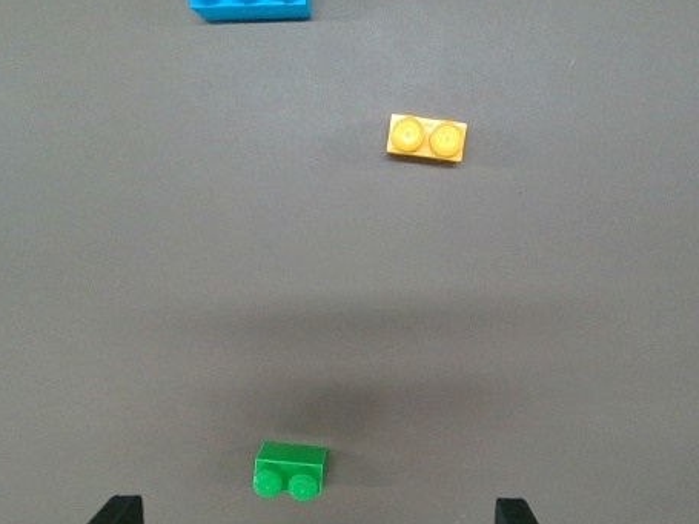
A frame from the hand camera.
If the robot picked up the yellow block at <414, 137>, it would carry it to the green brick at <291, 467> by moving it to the left in the frame.
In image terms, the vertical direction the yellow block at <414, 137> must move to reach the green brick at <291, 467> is down.
